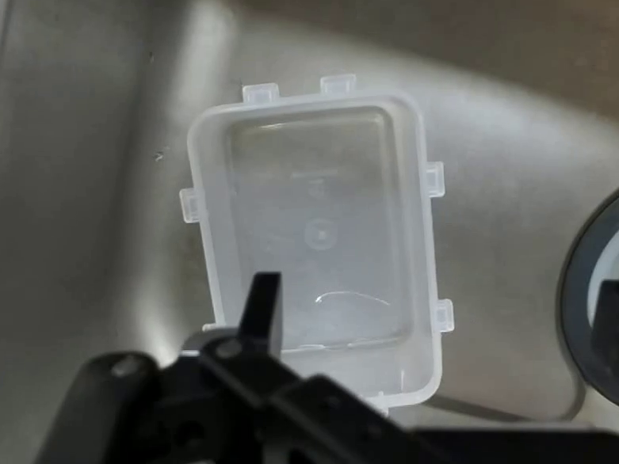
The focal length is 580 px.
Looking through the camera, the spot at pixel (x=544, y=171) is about 37.1 centimeters away.
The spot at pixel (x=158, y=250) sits 38.4 centimeters from the camera.
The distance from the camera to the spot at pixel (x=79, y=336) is 34.7 centimeters.
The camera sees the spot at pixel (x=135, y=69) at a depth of 32.7 centimeters.
